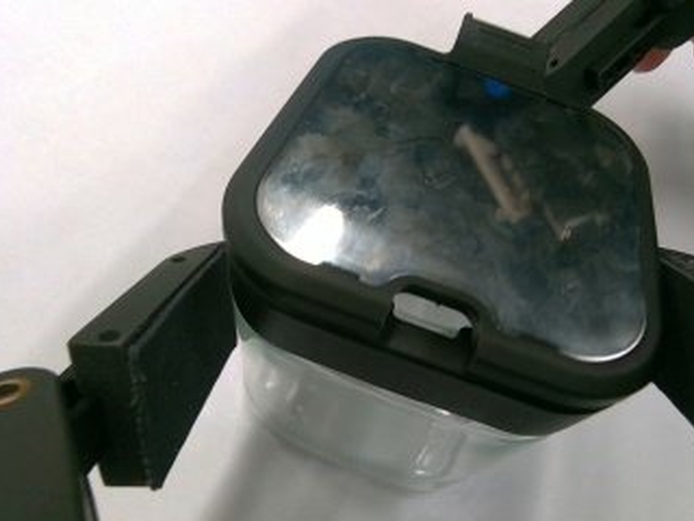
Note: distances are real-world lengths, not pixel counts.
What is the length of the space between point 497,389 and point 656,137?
10.19 inches

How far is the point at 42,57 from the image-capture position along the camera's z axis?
215 millimetres

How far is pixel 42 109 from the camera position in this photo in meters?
0.197

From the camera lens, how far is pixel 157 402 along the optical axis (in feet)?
0.237

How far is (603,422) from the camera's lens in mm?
150

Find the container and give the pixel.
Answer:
[400,428]

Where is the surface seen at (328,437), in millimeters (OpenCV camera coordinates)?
(-5, 46, 123)

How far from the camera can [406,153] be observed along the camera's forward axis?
7.7 cm

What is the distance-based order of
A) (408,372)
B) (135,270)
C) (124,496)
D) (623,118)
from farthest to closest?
(623,118)
(135,270)
(124,496)
(408,372)

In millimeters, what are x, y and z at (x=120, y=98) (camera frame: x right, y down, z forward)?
(-96, -69, 207)

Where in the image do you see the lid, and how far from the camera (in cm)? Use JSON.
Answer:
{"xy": [454, 196], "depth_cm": 7.3}

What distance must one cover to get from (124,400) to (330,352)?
0.029 meters

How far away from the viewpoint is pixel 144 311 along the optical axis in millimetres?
73

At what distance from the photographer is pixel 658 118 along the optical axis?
0.262 metres

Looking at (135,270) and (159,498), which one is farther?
(135,270)

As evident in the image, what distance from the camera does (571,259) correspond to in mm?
69

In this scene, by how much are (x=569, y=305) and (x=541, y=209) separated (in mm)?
16

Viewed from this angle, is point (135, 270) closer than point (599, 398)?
No
